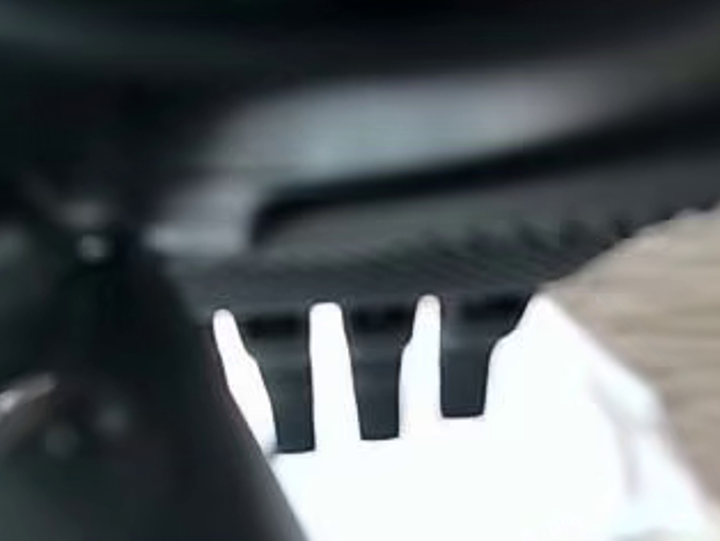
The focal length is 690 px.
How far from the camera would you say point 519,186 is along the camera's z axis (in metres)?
0.061

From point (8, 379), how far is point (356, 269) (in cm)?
3.3

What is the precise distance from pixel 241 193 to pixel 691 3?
36mm

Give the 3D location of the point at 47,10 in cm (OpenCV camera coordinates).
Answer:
(-2.1, -1.7, 4.8)

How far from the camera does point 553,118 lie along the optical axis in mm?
56

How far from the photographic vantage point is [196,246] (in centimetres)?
6.4

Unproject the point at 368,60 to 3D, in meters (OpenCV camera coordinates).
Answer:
(0.001, -0.015, 0.052)

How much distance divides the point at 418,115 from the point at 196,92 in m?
0.017

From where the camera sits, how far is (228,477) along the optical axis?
0.064 meters

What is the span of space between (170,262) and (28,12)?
2.6 centimetres

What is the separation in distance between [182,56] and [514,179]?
28 millimetres

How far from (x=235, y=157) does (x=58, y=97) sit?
0.013 meters

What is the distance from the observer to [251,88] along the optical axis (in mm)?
53

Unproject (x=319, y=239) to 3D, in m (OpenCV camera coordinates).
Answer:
(-0.004, -0.003, 0.064)

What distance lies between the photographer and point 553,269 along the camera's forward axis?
0.075 meters

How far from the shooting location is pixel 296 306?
7.2 cm

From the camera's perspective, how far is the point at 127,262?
6.5 centimetres

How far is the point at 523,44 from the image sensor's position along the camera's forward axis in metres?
0.051
